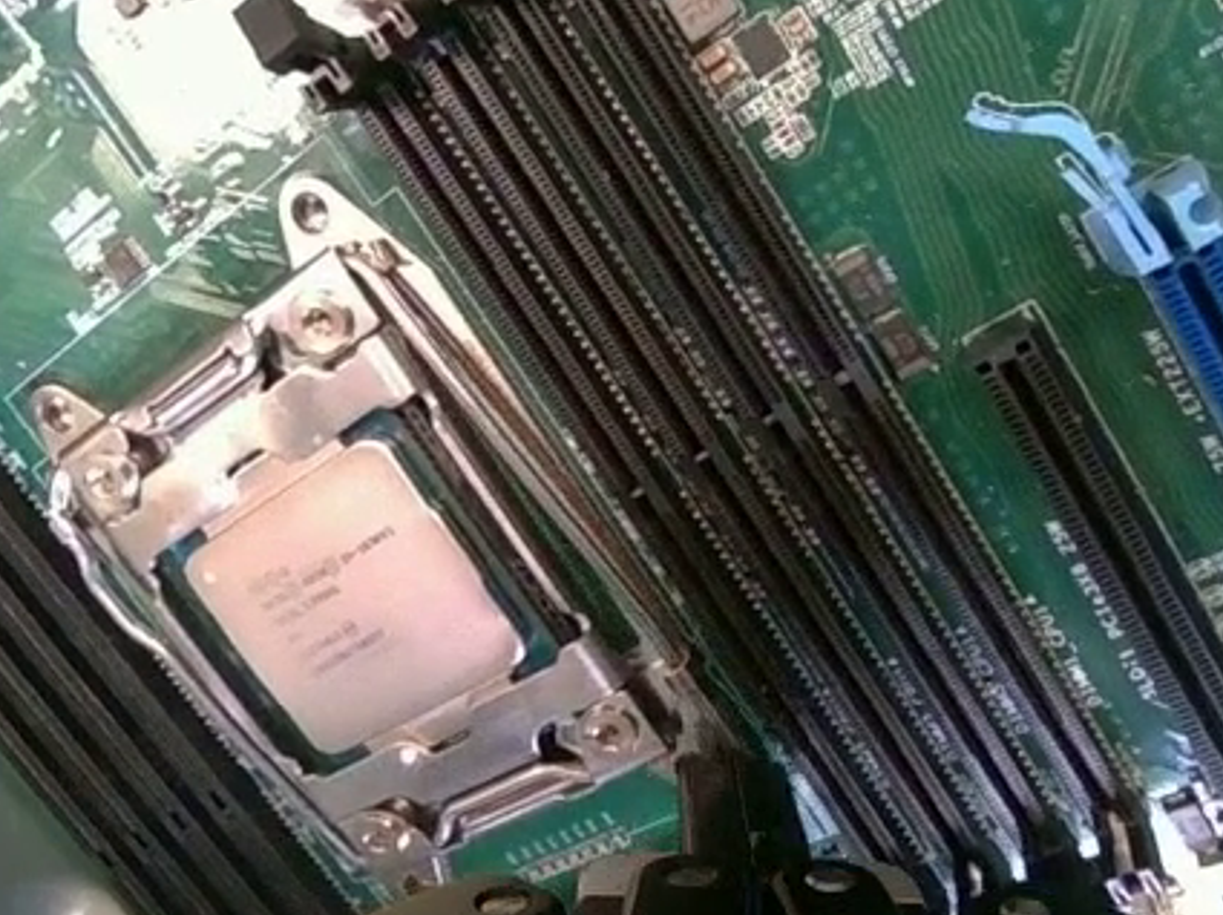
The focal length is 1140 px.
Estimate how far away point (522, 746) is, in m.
0.17
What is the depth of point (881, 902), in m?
0.10
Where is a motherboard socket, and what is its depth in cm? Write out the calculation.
Pixel: (349, 622)
Edge pixels: (214, 343), (488, 829)
Size in pixels = √((488 − 214)² + (829 − 343)²) = 558 px
Real size ≈ 8.4 cm
Distance from the camera = focal length × real size / size in pixels = 1140 × 8.4 / 558 = 17.2 cm
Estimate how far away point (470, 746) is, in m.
0.17
